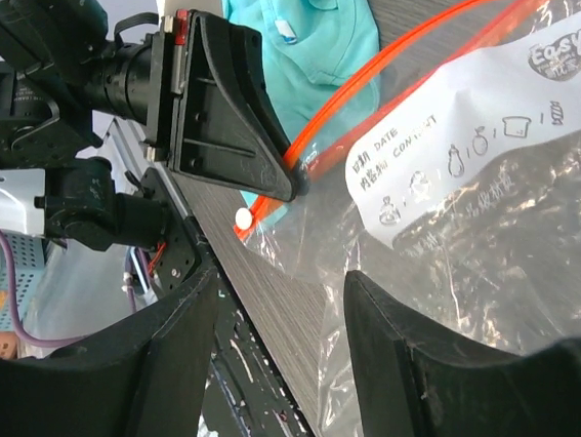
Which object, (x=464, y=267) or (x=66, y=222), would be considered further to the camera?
(x=66, y=222)

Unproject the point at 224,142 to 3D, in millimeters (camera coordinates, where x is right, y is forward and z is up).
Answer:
(-42, 257, 48)

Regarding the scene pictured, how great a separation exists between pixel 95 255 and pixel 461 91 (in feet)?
2.059

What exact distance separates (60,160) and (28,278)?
608 millimetres

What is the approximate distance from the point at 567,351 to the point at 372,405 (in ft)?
0.241

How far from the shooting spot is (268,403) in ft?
1.132

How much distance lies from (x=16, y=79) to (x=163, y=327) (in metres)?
0.303

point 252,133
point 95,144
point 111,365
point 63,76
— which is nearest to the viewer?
point 111,365

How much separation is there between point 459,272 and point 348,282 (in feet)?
0.502

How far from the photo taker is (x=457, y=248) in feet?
0.867

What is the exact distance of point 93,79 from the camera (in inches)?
11.16

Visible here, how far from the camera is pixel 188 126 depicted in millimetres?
254

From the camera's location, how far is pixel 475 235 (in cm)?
25.8

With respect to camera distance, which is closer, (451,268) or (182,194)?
(451,268)

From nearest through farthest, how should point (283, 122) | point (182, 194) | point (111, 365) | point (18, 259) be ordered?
point (111, 365) → point (283, 122) → point (182, 194) → point (18, 259)

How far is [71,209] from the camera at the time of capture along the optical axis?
1.290 feet

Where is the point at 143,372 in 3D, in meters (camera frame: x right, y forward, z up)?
(-0.027, 0.072, -0.028)

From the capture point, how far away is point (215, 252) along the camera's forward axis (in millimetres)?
440

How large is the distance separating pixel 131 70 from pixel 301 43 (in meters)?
0.174

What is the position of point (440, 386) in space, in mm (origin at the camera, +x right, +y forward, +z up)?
(21, 56, -24)

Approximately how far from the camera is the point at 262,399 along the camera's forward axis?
1.151 feet

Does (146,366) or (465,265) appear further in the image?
(465,265)

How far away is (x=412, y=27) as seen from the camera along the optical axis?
32.5 centimetres
